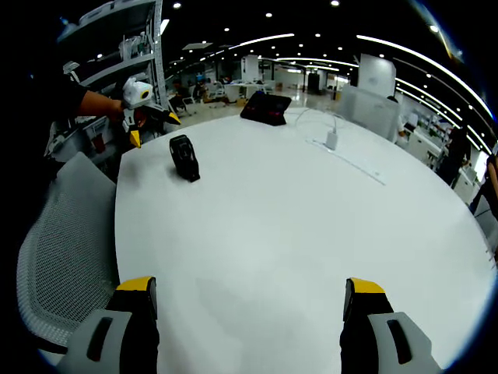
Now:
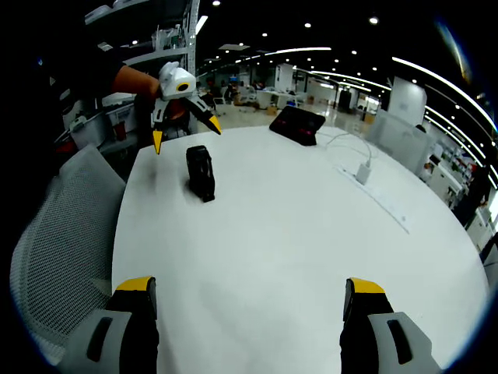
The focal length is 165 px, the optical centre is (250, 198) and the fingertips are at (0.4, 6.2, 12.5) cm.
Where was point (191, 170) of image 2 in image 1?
[176, 157]
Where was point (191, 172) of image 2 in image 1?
[175, 160]
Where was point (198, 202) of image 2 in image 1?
[186, 183]
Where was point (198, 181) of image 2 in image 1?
[183, 165]
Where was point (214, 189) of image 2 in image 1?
[198, 169]
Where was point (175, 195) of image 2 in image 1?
[163, 181]
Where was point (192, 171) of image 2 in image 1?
[176, 157]
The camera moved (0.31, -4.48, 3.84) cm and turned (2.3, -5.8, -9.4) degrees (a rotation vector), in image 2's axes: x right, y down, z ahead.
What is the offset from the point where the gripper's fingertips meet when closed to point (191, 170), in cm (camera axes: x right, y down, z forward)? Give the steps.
In image 1: (176, 157)
Lens distortion: too large to triangulate
Depth by eye ~ 31.0 cm
Right of the camera ~ -11.6 cm
Down from the camera ~ -5.7 cm
Offset = (right, down, depth) - fingertips = (-11.6, -5.7, 31.0) - (0.4, 6.2, 12.5) = (-12.0, -11.9, 18.5) cm
If I closed now, would that point be between the fingertips? no
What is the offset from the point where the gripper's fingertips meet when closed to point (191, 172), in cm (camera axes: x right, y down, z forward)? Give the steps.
In image 1: (175, 160)
Lens distortion: too large to triangulate
Depth by eye ~ 31.9 cm
Right of the camera ~ -12.1 cm
Down from the camera ~ -5.4 cm
Offset = (right, down, depth) - fingertips = (-12.1, -5.4, 31.9) - (0.4, 6.2, 12.5) = (-12.5, -11.6, 19.4) cm
If I closed now, would that point be between the fingertips? no
